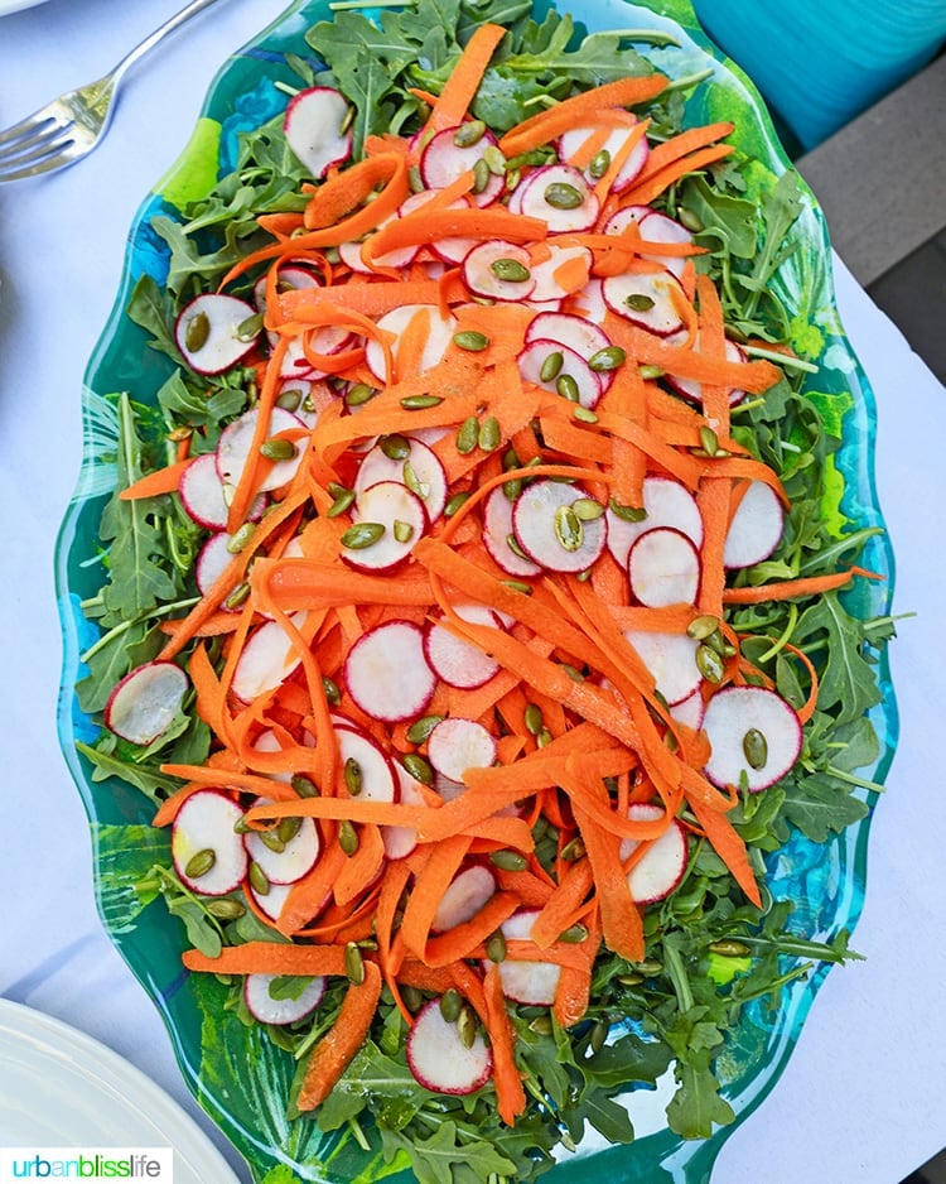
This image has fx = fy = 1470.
please estimate depth for the orange carrot strip at [341, 1039]
A: 24.6 cm
B: 47.7 cm
Answer:
B: 47.7 cm
Find the true width of the sliced radish at [751, 737].
A: 15.1 cm
B: 7.2 cm
C: 3.4 cm
Answer:
C: 3.4 cm
How far does the camera sit from the sliced radish at [751, 737]?
A: 32.7 cm
B: 47.7 cm
Answer:
B: 47.7 cm
